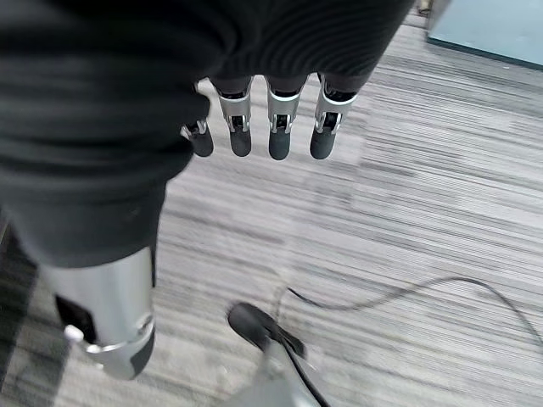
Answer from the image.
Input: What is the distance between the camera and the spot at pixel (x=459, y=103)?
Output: That's 24.4 in.
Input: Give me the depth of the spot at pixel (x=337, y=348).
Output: Close to 21.4 in.
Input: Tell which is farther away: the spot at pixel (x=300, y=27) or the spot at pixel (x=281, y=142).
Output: The spot at pixel (x=281, y=142) lies farther out.
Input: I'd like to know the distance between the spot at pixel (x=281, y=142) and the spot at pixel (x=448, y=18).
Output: 26.2 in or so.
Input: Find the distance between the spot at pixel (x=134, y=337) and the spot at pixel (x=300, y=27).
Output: Best guess: 3.8 in.
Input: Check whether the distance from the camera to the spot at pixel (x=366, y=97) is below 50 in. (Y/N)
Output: Y.
